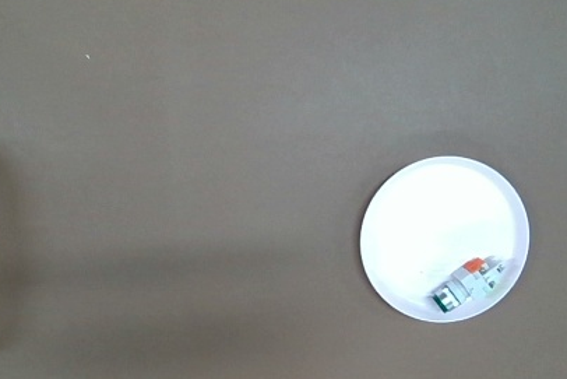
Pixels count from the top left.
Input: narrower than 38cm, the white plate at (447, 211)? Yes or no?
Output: yes
